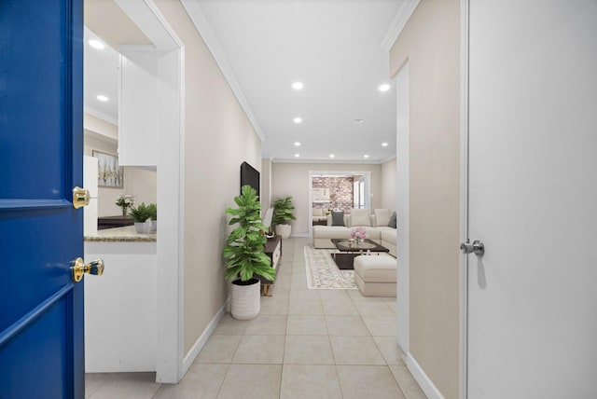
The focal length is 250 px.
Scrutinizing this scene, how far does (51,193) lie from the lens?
68 cm

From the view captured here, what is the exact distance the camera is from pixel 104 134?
166 inches

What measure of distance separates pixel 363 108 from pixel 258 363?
140 inches

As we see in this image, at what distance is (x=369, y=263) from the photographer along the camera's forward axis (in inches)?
128

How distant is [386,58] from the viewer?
2.47 metres

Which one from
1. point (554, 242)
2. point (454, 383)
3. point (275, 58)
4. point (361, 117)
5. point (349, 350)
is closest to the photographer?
point (554, 242)

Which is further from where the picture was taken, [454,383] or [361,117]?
[361,117]

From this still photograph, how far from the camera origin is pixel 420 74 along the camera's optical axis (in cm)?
161

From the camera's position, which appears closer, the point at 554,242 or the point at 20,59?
the point at 20,59

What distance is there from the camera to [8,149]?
0.54 metres

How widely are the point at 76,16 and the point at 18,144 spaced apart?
1.56 feet

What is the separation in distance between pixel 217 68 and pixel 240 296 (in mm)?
2252

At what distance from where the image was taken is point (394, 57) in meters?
2.07

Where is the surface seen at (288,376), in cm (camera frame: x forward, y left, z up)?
(169, 7, -120)

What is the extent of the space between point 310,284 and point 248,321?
128 cm

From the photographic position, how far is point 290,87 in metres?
3.09

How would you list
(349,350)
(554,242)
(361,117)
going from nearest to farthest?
(554,242) < (349,350) < (361,117)

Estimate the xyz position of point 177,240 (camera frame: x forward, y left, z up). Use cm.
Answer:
(163, 79, -27)

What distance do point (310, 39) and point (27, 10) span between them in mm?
1972

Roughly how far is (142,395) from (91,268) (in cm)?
125

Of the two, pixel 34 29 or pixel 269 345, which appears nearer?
pixel 34 29

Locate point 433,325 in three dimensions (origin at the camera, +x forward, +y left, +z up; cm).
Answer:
(146, -79, -74)

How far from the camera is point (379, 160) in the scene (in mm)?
8734
